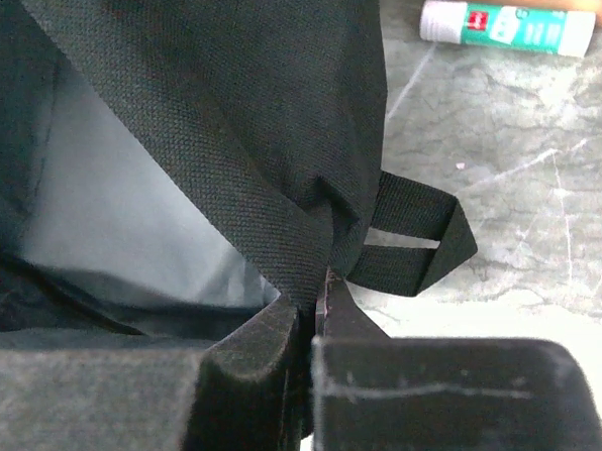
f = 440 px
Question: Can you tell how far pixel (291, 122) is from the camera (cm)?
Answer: 13.6

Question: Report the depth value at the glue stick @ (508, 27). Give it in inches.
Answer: 8.0

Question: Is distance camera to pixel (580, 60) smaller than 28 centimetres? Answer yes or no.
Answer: yes

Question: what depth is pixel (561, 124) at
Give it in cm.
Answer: 21.0

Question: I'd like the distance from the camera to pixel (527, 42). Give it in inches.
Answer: 8.0

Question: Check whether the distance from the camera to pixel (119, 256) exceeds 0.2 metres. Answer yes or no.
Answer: yes

